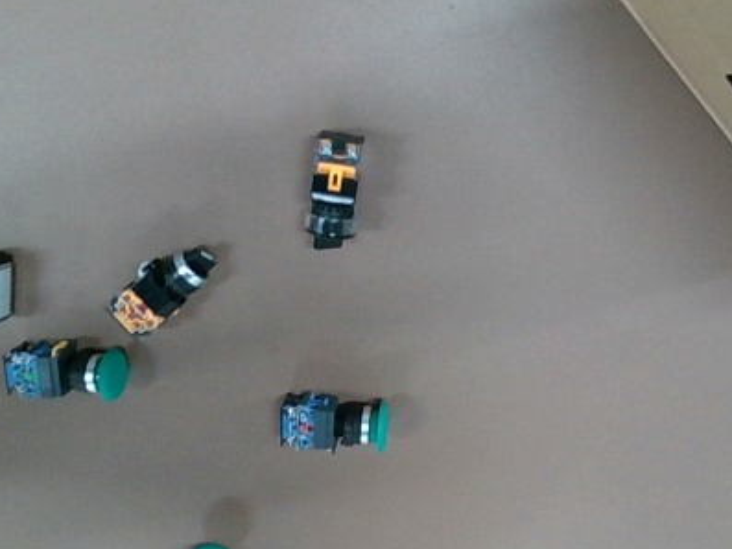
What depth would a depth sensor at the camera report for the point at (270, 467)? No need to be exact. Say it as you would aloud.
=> five hundred sixty-four millimetres
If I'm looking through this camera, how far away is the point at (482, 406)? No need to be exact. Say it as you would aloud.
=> five hundred thirty-eight millimetres
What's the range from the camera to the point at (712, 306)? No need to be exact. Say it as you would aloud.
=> five hundred four millimetres
